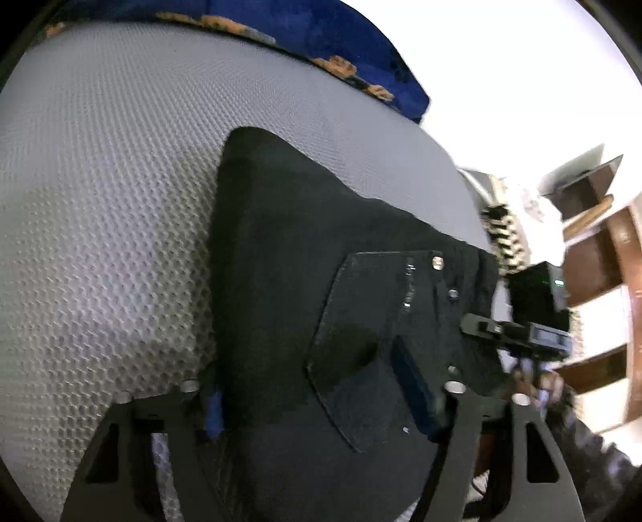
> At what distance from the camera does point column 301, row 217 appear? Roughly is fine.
138 mm
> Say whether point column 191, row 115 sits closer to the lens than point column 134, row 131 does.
no
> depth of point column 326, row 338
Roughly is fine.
137 mm
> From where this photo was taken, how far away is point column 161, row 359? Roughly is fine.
95 mm
